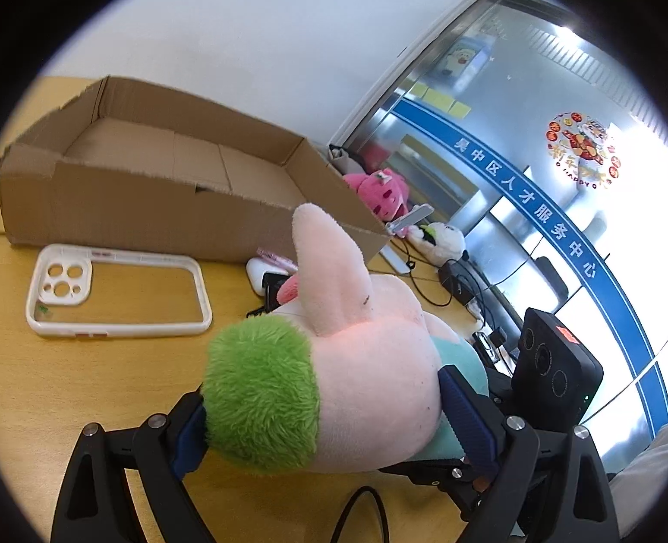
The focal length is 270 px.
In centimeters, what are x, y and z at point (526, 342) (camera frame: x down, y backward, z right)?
(5.0, -15.5, 14.4)

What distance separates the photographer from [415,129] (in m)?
0.997

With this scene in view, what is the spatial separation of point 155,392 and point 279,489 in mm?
108

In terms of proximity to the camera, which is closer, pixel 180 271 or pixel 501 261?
pixel 180 271

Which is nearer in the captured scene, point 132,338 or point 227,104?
point 132,338

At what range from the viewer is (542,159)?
22.81 inches

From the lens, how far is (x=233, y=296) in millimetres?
240

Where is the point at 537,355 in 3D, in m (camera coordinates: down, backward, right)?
(0.055, -0.137, 0.142)

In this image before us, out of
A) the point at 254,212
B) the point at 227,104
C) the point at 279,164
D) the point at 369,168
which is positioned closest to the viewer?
the point at 254,212

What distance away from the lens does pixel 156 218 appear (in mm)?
158

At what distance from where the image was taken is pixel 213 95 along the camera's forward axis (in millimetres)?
690

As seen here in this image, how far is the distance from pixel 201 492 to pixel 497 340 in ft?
2.363

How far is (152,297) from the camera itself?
0.182 m

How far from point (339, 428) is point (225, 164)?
44.8 cm

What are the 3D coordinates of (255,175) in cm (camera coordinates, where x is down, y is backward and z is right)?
(-17.9, -45.3, -14.4)

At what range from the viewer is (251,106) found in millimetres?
787

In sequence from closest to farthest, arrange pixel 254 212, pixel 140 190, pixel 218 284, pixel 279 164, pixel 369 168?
pixel 140 190, pixel 254 212, pixel 218 284, pixel 279 164, pixel 369 168

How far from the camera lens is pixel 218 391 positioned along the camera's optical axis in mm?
89

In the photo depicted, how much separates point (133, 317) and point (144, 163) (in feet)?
0.806

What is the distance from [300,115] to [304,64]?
0.709 feet

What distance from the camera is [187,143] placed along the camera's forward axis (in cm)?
37.8

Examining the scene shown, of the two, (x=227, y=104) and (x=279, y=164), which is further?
(x=227, y=104)

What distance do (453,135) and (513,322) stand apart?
2.251 feet
